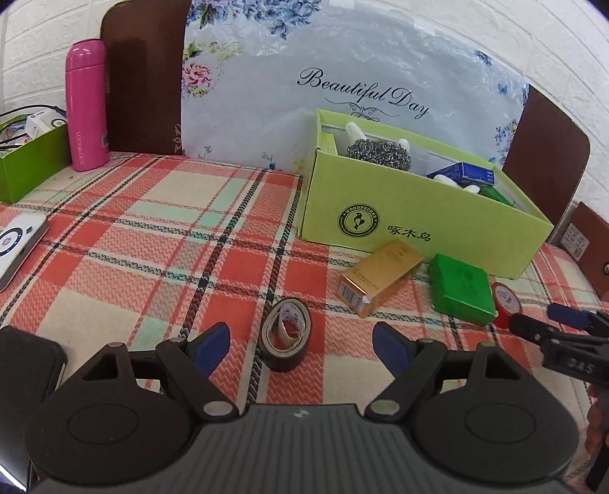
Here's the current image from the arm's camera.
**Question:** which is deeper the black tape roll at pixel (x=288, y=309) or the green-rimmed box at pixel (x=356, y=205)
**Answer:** green-rimmed box

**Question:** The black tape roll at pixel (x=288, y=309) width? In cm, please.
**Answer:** 2.8

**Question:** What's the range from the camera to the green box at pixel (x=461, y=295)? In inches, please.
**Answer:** 8.3

